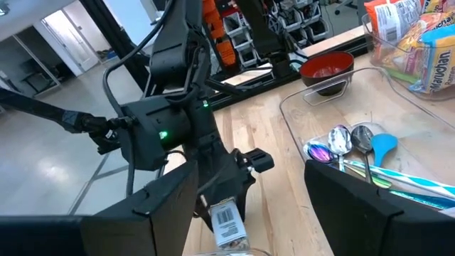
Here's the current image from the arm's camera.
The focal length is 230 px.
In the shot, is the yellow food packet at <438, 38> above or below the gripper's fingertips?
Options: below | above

above

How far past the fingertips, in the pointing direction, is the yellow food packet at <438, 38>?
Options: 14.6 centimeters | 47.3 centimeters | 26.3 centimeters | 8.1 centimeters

26.3 centimeters

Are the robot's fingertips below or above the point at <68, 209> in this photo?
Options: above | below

above

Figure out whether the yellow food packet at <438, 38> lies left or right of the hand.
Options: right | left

right

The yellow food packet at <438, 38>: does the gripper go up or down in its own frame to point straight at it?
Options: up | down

up

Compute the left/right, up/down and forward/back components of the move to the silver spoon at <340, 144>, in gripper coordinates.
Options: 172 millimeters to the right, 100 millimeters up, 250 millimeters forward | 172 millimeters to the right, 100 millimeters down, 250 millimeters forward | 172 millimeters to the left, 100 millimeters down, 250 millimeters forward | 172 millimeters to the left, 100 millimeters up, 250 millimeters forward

172 millimeters to the right, 100 millimeters down, 250 millimeters forward

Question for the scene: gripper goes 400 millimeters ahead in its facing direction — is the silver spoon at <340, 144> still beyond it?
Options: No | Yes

No

